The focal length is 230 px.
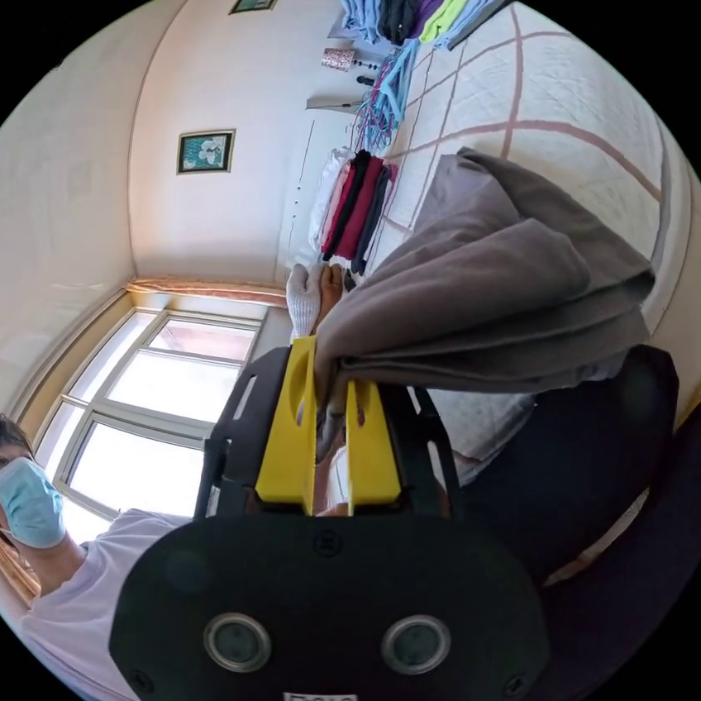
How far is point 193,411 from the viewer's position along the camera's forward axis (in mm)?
1400

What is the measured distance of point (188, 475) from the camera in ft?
3.624

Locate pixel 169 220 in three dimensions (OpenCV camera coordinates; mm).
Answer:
(-1846, -1425, 1758)

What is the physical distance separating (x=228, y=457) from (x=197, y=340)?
2.484 metres

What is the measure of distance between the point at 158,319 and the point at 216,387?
1.258 m

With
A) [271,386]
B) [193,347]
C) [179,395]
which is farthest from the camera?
[193,347]

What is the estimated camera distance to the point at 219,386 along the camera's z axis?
1642mm

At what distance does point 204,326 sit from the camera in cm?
220.4

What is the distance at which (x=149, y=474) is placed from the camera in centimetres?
98.4

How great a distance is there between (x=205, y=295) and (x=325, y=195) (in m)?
2.046

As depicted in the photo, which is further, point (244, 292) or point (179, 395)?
point (244, 292)

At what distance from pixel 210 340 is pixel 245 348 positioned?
1.304 ft

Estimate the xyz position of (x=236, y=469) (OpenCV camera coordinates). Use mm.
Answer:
(-35, 36, 59)

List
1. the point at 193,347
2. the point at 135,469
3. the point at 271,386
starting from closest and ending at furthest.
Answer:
1. the point at 271,386
2. the point at 135,469
3. the point at 193,347

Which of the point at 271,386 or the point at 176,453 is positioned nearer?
the point at 271,386

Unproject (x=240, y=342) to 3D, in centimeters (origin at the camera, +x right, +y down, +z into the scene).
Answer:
(-110.8, -9.5, 218.3)

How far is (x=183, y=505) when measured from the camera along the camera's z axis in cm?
96.2

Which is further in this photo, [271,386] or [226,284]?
[226,284]

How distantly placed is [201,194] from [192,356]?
1.597 m

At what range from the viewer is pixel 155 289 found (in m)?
1.930

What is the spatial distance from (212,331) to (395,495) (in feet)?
8.629

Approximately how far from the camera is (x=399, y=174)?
1.575 ft

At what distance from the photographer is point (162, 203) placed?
162.1cm
